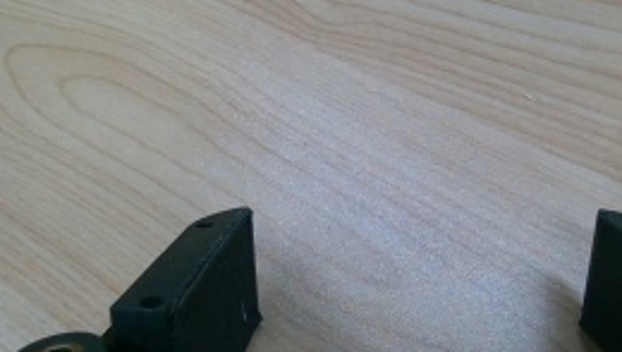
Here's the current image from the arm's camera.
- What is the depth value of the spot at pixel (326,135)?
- ~5.1 inches.
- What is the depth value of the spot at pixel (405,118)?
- ~5.1 inches.
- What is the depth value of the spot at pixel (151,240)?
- ~4.6 inches.
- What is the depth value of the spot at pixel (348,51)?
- ~5.7 inches.
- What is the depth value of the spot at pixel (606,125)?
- ~4.8 inches.
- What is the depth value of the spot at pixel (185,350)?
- ~2.6 inches.
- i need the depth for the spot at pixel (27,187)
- ~5.1 inches.
